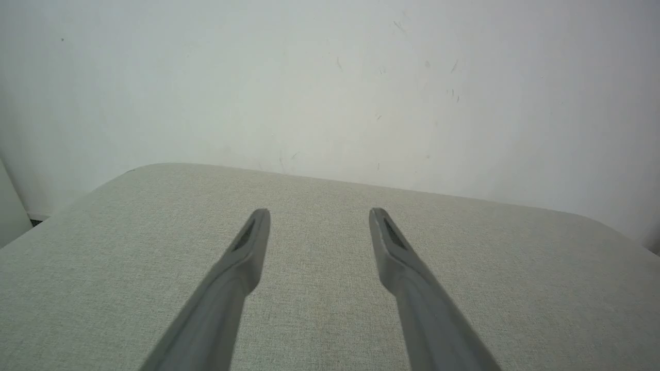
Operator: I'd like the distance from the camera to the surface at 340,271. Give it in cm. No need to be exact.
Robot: Roughly 28 cm from the viewpoint.
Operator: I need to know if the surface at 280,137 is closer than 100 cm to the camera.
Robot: Yes
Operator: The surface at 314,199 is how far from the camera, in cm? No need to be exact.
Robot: Estimated at 43 cm.
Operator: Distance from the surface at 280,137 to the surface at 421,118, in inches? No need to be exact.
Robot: My estimate is 14 in.
